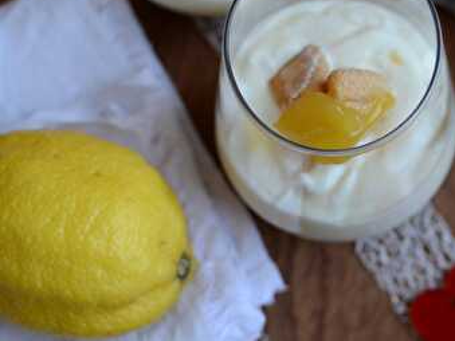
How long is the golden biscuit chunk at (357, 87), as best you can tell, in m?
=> ~0.019 meters
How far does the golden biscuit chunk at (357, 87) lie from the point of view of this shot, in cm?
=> ~37.8 centimeters
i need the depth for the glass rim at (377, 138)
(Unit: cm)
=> ~36.7 centimeters
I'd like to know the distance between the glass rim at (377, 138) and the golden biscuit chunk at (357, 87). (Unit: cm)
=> ~1.9 centimeters
